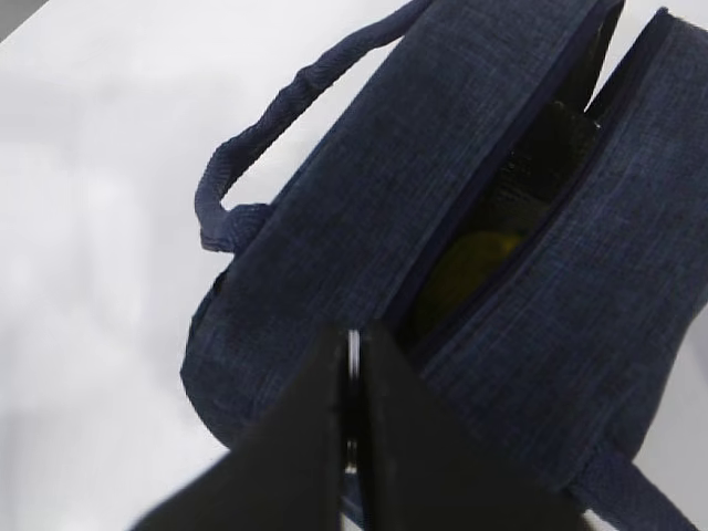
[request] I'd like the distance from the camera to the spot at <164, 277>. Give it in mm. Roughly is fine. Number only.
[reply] 414
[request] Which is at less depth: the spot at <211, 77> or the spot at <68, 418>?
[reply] spot at <68, 418>
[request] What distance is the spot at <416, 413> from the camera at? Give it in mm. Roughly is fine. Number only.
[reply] 82
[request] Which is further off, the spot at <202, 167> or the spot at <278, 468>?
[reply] spot at <202, 167>
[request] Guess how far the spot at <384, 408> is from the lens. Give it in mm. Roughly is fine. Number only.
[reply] 83
